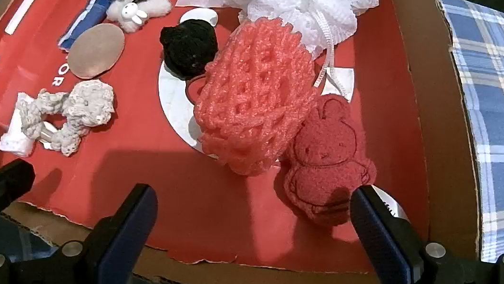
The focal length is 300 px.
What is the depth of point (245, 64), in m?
0.139
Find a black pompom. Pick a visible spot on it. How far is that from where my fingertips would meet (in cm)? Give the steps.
Where the fingertips would meet: pixel (253, 191), depth ≈ 12.9 cm
Black pompom: pixel (189, 43), depth ≈ 18.4 cm
Forward = object depth - fingertip depth = 18.4 - 12.9 = 5.5 cm
Right of the fingertips ≈ -4.1 cm
Down from the fingertips ≈ -7.9 cm
Total distance = √(forward² + right² + down²) = √(5.5² + (-4.1)² + (-7.9)²) = 10.5 cm
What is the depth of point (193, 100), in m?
0.195
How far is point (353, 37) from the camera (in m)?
0.212
